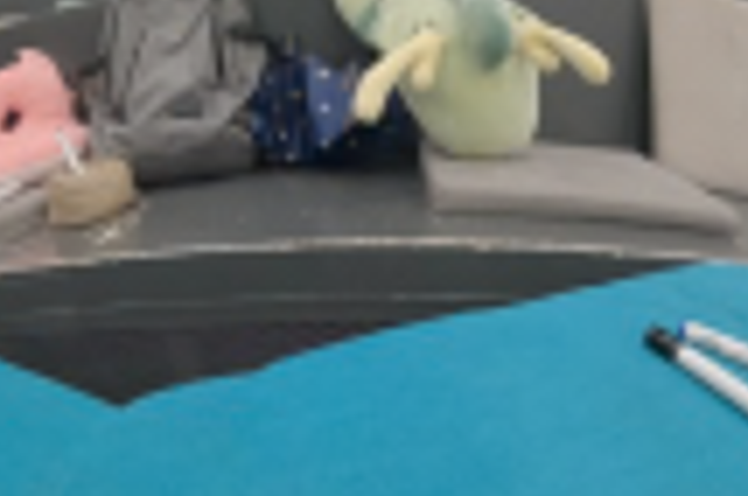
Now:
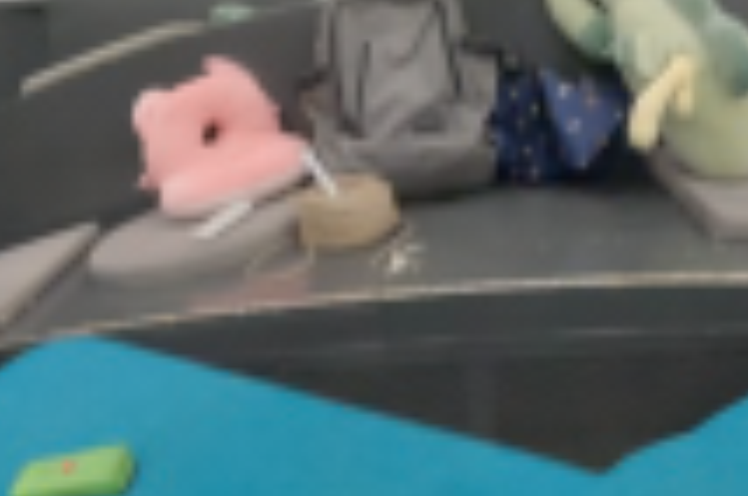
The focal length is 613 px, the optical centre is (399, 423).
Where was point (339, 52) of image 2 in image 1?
[116, 41]
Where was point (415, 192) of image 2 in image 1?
[167, 174]
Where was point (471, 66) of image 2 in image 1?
[237, 52]
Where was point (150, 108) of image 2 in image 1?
out of view
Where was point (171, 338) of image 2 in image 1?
out of view
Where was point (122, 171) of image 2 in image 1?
out of view
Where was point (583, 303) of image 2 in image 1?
[254, 268]
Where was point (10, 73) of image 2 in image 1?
out of view
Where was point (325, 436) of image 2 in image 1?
out of view
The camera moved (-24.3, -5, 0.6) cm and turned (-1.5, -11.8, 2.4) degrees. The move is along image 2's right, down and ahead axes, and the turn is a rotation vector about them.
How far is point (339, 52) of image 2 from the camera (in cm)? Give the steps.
In image 1: (116, 41)
Lens distortion: too large to triangulate
Estimated depth ~ 88.9 cm
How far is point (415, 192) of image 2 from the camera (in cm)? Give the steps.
In image 1: (167, 174)
Lens distortion: too large to triangulate
Estimated depth ~ 97.8 cm
